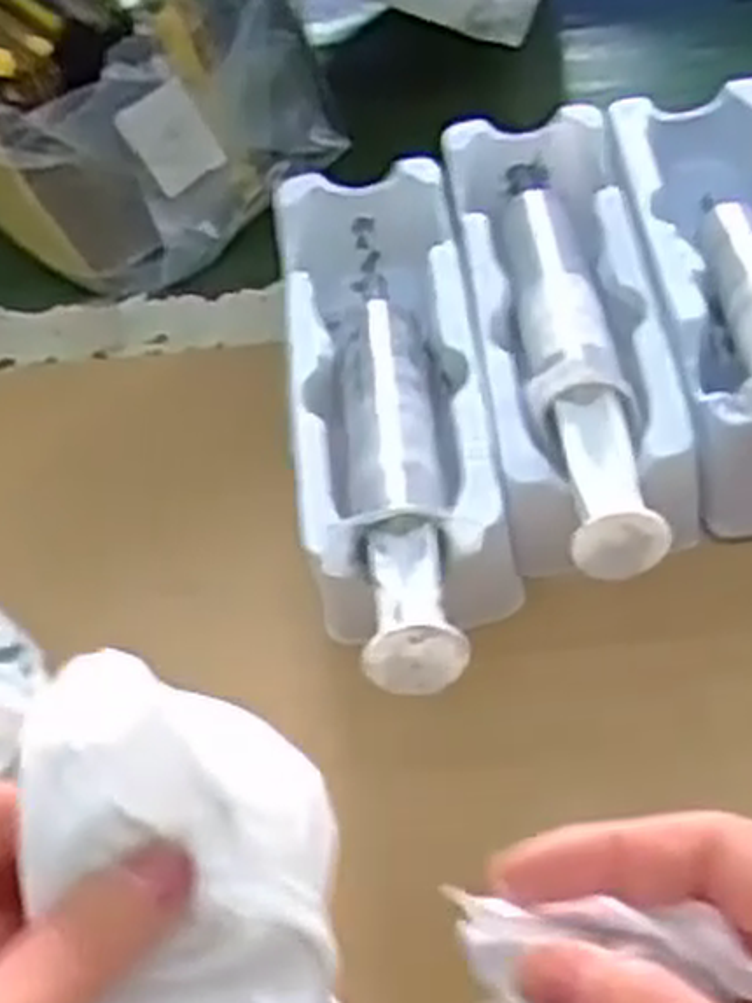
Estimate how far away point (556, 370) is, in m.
0.485
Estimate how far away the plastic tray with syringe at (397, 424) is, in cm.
50.0
